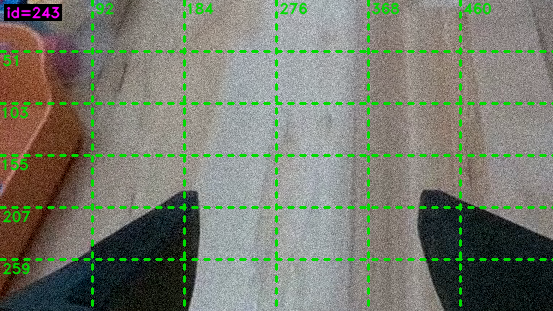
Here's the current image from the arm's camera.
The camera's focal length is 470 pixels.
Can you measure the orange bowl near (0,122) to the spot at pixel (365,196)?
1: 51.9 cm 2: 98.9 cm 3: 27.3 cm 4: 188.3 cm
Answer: 3: 27.3 cm
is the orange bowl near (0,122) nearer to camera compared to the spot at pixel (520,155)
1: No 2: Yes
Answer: 1: No
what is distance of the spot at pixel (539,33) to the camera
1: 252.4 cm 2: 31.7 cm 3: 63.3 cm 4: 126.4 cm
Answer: 2: 31.7 cm
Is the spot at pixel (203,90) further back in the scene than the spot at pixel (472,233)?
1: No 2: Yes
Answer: 2: Yes
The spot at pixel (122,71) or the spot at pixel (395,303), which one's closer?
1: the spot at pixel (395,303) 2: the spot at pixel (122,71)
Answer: 1: the spot at pixel (395,303)
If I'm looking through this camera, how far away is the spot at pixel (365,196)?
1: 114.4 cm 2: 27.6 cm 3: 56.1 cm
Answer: 2: 27.6 cm
